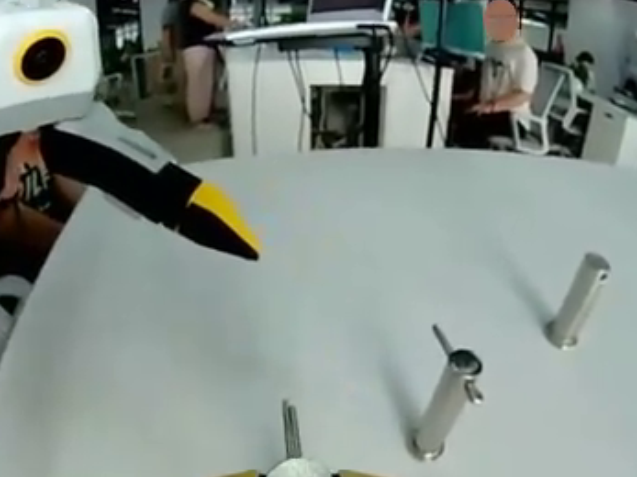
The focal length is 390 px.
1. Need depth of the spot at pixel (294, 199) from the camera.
38.2 cm, roughly.
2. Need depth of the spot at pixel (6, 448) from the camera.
13.4 cm, roughly.
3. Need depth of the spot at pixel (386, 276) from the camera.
27.8 cm, roughly.
